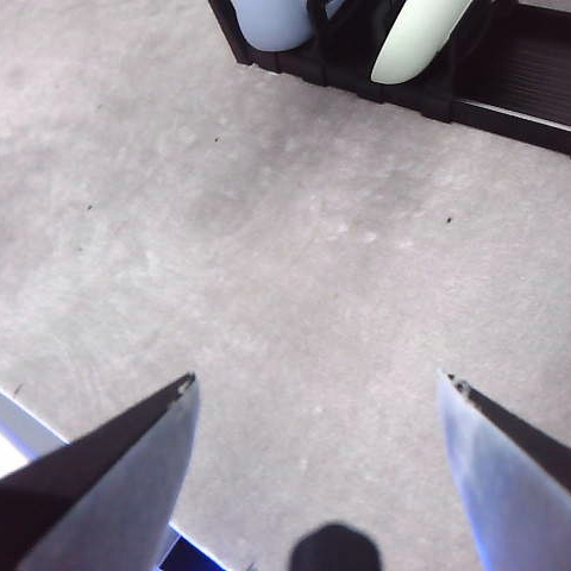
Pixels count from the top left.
the blue plate seen at <273, 22> fingertip range ... 13.5 inches
fingers-to-plate rack seen at <557, 89> vertical offset, tool frame ... up: 2.5 inches
the plate rack seen at <557, 89> horizontal side vs hand ... right
forward gap from the jaw tips along the approach axis to the plate rack seen at <557, 89> ... 11.8 inches
